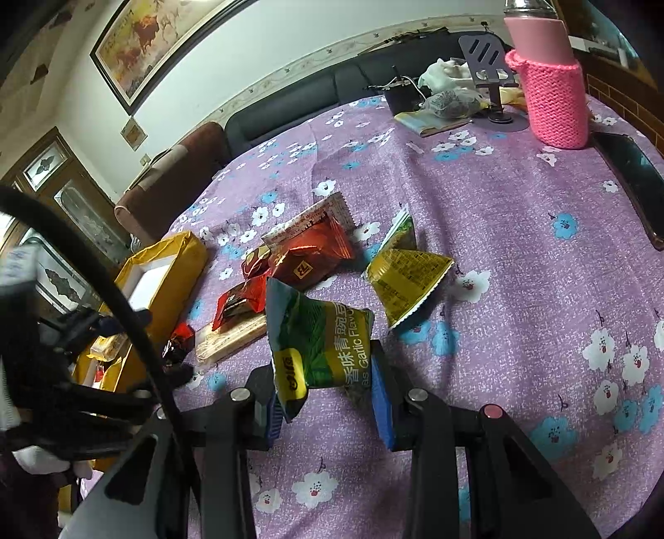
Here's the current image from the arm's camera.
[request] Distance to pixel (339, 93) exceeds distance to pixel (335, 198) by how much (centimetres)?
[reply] 84.9 cm.
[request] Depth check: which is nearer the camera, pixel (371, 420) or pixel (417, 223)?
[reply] Pixel (371, 420).
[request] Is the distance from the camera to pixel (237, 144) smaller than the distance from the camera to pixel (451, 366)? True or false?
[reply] False.
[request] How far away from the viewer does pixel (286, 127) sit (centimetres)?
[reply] 122.8 cm.
